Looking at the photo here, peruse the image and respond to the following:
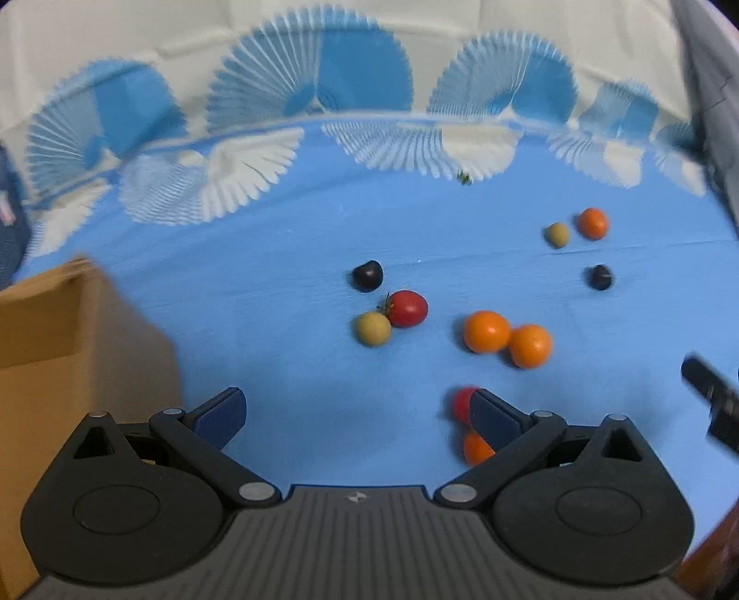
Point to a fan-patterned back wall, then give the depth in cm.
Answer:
(314, 83), 35.7 cm

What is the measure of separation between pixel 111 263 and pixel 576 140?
2.231 ft

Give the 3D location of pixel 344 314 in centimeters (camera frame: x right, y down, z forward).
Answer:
(-1.3, 0.4, 28.5)

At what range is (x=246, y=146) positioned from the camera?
1.240ft

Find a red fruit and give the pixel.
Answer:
(462, 404)

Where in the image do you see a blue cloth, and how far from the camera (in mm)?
(277, 286), 296 mm

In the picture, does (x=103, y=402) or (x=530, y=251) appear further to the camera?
(x=530, y=251)

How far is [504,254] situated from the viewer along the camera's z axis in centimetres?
31.8

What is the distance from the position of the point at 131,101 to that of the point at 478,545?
49.5 cm

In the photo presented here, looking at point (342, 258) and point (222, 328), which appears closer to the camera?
point (222, 328)

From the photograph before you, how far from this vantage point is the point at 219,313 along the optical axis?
28.4 cm

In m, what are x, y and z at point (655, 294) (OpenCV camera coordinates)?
(0.357, -0.018, 0.302)

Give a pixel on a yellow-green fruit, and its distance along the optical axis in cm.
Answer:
(373,328), 26.3 cm

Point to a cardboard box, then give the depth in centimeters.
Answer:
(69, 351), 21.9 centimeters

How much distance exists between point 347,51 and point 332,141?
0.121 m

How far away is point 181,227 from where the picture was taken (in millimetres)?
327

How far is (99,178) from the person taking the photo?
1.174ft

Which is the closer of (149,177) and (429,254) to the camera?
(429,254)

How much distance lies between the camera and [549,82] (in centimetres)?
38.5

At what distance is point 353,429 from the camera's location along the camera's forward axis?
0.793ft

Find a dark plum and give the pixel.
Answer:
(367, 276)

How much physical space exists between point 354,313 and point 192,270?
163 mm

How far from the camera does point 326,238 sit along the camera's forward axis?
320 millimetres
